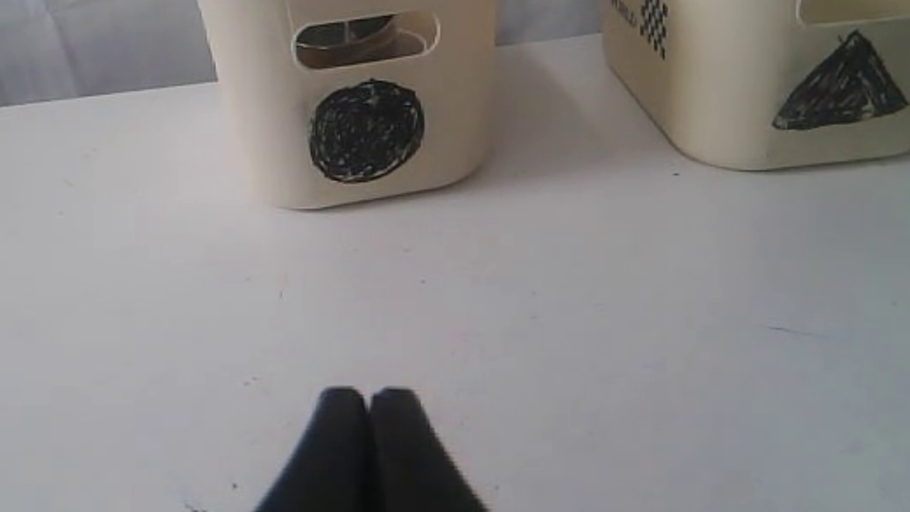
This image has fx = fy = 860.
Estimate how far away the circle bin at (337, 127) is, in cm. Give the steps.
Actual span ≈ 15.8 cm
Edges: (214, 59), (495, 20)
Apparent span = √((495 - 214)² + (59 - 20)²) = 284 px
Distance from the camera = focal length × actual span / apparent span = 860 × 15.8 / 284 = 47.8 cm
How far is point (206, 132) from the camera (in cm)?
63.7
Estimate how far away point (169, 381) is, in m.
0.41
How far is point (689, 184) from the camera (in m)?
0.51
